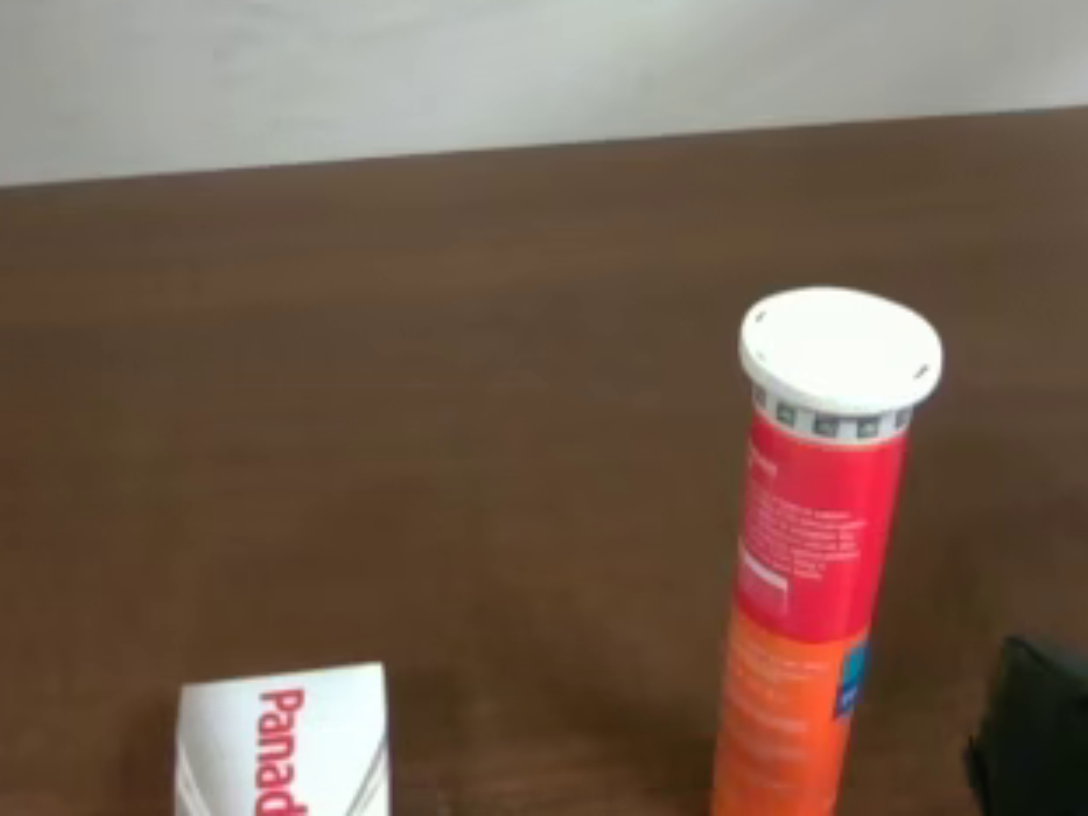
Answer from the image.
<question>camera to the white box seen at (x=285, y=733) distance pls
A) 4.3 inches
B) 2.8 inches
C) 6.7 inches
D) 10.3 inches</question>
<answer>D)</answer>
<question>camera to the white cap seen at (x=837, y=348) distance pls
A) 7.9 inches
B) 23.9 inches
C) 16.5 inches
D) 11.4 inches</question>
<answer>A)</answer>
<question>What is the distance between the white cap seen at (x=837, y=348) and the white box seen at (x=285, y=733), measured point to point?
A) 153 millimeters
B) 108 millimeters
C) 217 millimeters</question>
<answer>A)</answer>
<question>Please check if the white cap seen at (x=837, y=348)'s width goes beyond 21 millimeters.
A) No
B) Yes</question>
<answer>B)</answer>
